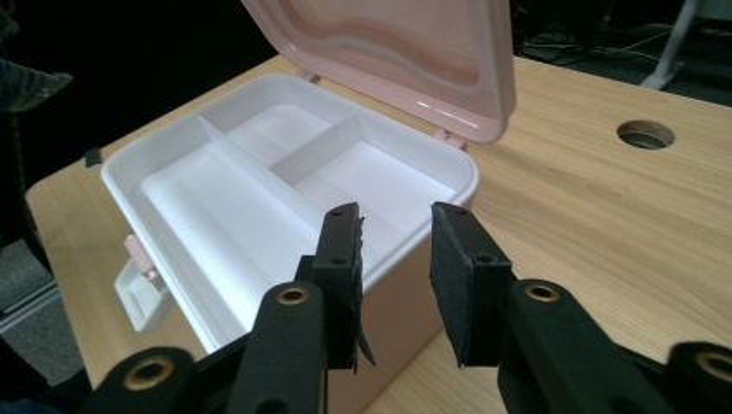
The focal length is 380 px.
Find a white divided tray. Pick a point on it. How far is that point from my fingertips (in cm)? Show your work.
Where the fingertips would meet: pixel (395, 228), depth ≈ 11.2 cm
White divided tray: pixel (227, 185), depth ≈ 26.2 cm
Ahead = object depth - fingertip depth = 26.2 - 11.2 = 15.0 cm
Right of the fingertips ≈ -10.6 cm
Down from the fingertips ≈ -2.1 cm
Straight-line distance = √(ahead² + right² + down²) = √(15.0² + (-10.6)² + (-2.1)²) = 18.5 cm
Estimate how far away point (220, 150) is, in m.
0.290
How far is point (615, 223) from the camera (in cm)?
31.5
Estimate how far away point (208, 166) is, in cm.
28.1
